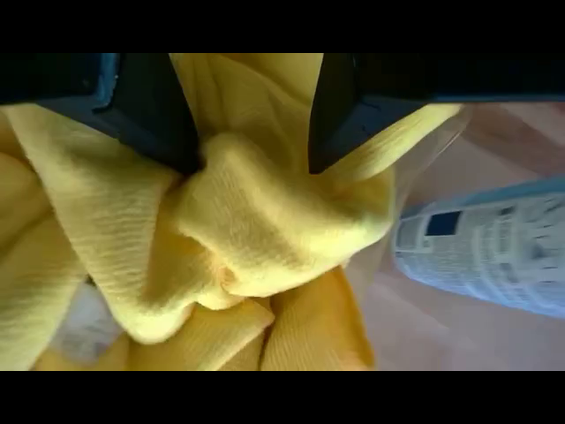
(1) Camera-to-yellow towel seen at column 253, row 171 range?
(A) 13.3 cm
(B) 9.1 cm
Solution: (B) 9.1 cm
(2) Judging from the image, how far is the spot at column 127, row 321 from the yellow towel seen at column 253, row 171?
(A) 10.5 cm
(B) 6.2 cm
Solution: (B) 6.2 cm
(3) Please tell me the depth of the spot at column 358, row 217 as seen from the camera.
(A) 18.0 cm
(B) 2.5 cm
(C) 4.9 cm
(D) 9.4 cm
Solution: (D) 9.4 cm
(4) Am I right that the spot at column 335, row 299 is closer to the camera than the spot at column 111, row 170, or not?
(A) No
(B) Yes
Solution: (A) No
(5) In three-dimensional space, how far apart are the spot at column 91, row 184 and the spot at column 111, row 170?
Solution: 0.7 cm
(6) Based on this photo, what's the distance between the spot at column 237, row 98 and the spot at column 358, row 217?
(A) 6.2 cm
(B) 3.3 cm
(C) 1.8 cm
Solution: (A) 6.2 cm
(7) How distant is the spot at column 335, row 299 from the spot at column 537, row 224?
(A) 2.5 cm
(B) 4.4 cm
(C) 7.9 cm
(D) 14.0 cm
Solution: (C) 7.9 cm
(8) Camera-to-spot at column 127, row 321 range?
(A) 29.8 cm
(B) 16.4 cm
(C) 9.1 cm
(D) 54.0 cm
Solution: (C) 9.1 cm
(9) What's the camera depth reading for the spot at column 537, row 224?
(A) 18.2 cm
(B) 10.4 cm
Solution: (B) 10.4 cm
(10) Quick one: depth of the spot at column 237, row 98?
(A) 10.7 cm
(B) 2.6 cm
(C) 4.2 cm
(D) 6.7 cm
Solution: (A) 10.7 cm
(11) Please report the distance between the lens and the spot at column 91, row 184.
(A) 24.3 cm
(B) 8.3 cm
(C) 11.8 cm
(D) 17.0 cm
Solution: (B) 8.3 cm
